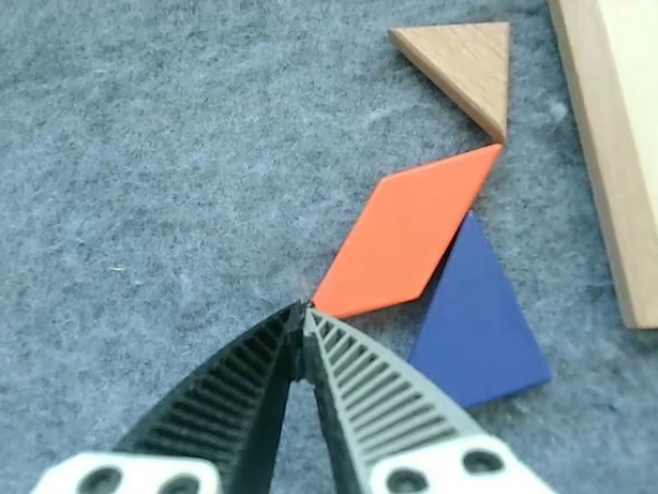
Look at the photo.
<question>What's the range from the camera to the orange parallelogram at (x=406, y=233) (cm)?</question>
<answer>about 13.2 centimeters</answer>
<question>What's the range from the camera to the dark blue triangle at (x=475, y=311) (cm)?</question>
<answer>about 12.6 centimeters</answer>
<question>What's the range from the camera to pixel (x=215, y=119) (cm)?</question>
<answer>about 15.9 centimeters</answer>
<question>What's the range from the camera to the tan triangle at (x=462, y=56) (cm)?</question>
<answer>about 13.7 centimeters</answer>
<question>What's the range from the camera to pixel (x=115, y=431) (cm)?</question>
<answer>about 15.0 centimeters</answer>
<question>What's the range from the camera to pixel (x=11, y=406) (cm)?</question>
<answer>about 15.8 centimeters</answer>
